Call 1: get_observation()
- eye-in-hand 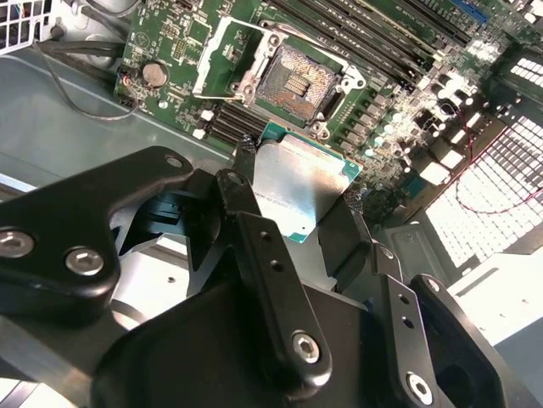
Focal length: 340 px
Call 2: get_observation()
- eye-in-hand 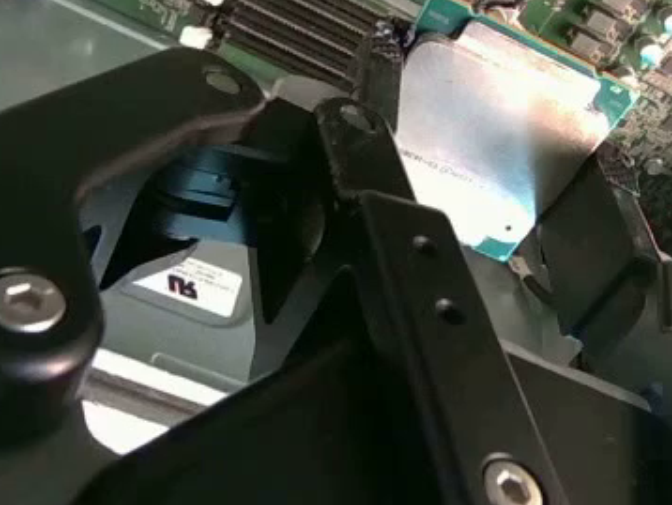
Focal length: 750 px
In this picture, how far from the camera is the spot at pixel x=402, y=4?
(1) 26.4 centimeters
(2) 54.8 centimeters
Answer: 1
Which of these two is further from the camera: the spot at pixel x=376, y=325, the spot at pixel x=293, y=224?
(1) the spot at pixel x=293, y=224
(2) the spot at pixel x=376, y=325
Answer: 1
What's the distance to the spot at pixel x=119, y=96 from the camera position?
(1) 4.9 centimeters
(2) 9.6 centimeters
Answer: 2
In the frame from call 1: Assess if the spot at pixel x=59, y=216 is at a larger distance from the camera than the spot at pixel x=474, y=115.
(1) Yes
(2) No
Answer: 2
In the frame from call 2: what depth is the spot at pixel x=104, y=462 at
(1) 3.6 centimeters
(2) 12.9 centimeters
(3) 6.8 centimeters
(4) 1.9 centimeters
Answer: 3
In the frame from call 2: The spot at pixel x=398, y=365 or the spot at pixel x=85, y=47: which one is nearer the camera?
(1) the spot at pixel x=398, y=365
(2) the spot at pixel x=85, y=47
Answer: 1
